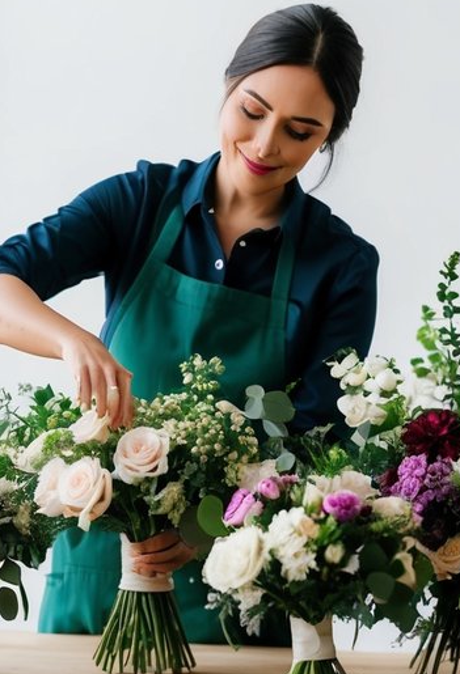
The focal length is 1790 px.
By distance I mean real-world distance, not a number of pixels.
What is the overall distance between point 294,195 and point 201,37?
1.70m

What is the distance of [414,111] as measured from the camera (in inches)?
182

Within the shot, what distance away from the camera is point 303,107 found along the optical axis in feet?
9.88

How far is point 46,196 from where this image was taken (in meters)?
4.96

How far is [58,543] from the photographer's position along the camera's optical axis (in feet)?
10.4

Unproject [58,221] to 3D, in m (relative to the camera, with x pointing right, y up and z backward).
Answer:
(-0.30, 0.20, -3.16)

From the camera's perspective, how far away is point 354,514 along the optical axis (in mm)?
2347

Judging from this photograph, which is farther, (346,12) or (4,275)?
(346,12)

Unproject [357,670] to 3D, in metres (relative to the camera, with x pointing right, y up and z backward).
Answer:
(0.20, -0.52, -2.83)

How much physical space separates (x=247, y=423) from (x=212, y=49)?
2.28 metres

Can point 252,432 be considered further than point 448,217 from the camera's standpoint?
No

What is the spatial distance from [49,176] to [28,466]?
241 centimetres

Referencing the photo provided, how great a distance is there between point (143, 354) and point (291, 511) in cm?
91

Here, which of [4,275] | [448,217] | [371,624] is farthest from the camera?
[448,217]

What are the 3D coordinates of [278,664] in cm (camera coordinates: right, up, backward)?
(8, -52, -286)

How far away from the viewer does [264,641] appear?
310 centimetres

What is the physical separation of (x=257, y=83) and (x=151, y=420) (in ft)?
2.30

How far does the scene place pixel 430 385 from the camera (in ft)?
8.64

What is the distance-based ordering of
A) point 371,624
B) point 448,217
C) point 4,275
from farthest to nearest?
point 448,217 > point 4,275 > point 371,624

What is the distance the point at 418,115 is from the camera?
4.62 m

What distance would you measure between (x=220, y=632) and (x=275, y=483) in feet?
2.33

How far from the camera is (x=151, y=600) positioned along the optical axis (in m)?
2.74

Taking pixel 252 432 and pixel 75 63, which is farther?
pixel 75 63
